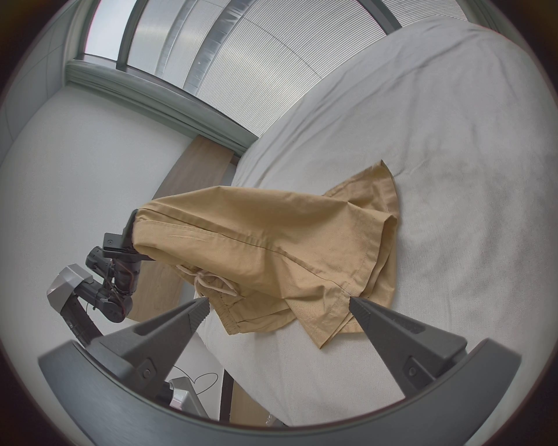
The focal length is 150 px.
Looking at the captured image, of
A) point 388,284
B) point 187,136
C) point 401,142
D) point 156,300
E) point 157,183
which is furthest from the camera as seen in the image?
point 187,136

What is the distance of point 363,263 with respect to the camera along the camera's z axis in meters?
0.18

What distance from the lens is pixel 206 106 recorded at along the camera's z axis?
3.284 feet

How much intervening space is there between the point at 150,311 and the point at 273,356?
0.83 metres

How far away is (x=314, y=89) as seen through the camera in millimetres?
721

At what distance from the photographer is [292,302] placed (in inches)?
9.62

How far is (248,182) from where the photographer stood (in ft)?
2.64

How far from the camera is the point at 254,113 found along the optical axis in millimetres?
1101

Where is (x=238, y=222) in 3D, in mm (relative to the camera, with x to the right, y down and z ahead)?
(-75, -2, 276)

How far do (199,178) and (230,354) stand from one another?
1.14m

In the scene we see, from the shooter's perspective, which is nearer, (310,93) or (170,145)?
(310,93)

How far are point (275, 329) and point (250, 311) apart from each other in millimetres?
63

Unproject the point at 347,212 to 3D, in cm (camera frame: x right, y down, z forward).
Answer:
(11.2, -1.8, 23.1)

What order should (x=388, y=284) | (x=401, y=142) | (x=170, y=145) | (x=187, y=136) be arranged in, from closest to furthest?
(x=388, y=284) < (x=401, y=142) < (x=170, y=145) < (x=187, y=136)

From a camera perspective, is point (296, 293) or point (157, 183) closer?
point (296, 293)

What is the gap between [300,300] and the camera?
23.0cm

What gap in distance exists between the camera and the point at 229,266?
23.4cm

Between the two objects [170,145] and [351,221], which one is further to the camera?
[170,145]

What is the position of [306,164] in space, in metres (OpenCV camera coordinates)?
(0.084, -0.174, 0.425)

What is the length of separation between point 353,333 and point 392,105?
0.46 m

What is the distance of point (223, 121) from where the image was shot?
42.19 inches

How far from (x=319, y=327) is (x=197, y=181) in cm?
120.3

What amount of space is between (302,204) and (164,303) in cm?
95.9
